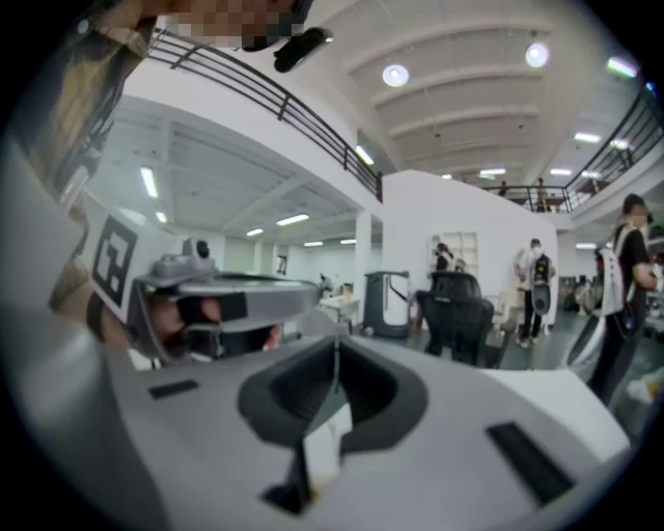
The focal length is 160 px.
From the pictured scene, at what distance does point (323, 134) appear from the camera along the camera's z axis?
2424 millimetres

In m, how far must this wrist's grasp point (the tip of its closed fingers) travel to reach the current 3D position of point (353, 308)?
2.990

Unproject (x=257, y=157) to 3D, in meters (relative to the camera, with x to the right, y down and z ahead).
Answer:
(-1.169, -1.549, 1.917)

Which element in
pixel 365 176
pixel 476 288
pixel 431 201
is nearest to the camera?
pixel 476 288

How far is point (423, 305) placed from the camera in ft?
3.092

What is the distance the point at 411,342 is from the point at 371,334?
0.648 metres

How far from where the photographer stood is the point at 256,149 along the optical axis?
1.489 metres

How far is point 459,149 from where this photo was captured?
4088 millimetres

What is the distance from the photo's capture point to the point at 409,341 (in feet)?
6.898

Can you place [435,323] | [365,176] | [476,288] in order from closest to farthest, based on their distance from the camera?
[476,288] < [435,323] < [365,176]

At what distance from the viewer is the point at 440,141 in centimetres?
410.6

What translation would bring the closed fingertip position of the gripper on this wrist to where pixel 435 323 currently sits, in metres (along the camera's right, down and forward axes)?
(0.652, 0.352, 0.775)

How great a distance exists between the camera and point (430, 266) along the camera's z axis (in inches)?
114.05

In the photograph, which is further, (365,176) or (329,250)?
(329,250)

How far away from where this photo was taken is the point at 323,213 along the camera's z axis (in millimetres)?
4136

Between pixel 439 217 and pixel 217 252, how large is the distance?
7.315 metres

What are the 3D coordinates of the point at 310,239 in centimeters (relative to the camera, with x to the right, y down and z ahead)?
(-110.9, -95.7, 658.2)

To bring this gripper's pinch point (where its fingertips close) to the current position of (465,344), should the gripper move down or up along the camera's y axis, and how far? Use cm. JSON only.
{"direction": "down", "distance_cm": 46.8}

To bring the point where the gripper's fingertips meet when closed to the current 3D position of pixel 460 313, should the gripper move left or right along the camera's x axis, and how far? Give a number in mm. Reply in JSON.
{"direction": "right", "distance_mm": 685}

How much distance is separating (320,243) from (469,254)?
5.870 metres

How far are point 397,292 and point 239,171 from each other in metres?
3.310

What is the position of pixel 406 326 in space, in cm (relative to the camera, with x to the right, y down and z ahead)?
(112.2, 104.9, 228.8)

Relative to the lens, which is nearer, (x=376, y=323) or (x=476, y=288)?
(x=476, y=288)

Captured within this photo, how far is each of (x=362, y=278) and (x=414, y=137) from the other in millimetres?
5330

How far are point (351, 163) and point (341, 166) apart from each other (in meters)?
0.416

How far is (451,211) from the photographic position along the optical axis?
2.708 meters
